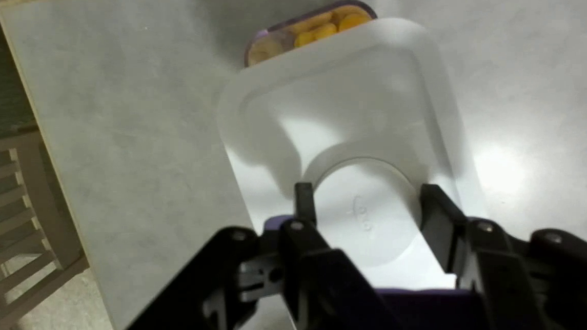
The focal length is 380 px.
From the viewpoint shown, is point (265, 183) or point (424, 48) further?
point (265, 183)

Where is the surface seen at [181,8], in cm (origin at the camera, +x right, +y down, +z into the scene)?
(-12.6, -17.6, 42.8)

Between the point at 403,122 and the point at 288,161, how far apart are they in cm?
5.7

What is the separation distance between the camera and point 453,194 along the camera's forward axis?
174 mm

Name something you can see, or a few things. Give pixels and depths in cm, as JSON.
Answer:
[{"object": "flat white lid", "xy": [332, 91], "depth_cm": 17.0}, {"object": "round button", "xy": [365, 219], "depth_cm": 16.9}]

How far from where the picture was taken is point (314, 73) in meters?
0.17

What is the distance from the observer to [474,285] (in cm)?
9.9

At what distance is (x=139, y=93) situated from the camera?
0.48 metres

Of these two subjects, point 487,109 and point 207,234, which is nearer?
point 487,109

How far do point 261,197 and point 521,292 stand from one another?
0.398ft

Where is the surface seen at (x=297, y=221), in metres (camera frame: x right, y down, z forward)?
(0.001, 0.019, 0.125)

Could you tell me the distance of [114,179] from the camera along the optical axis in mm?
538

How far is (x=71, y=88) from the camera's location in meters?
0.50

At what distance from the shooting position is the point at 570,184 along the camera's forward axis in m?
0.41

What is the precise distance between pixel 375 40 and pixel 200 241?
0.45m

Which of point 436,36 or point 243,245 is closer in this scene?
point 243,245

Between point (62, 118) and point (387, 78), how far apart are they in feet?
1.64

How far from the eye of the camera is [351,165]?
16.6 centimetres
